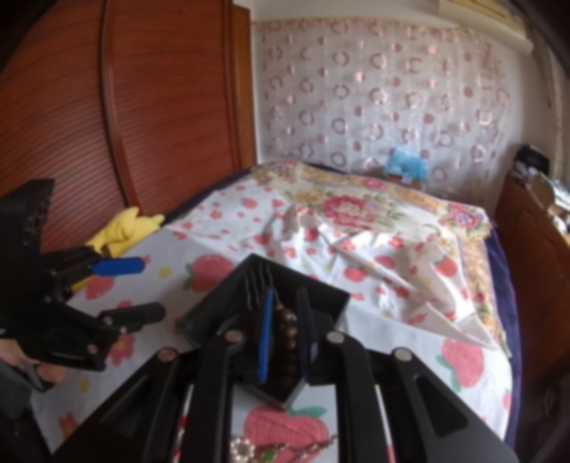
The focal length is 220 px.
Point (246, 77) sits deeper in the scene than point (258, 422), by 156.0cm.
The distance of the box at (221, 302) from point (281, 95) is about 213.5cm.
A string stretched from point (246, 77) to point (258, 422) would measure 238.9cm.
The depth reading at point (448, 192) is 147.1cm.
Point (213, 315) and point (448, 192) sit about 200.9cm from each other.
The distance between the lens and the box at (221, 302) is 23.3cm.
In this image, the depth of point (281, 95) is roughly 178.9cm.
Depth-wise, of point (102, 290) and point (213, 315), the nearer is point (213, 315).
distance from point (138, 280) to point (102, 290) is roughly 8.6cm
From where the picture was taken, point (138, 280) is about 30.5cm away.
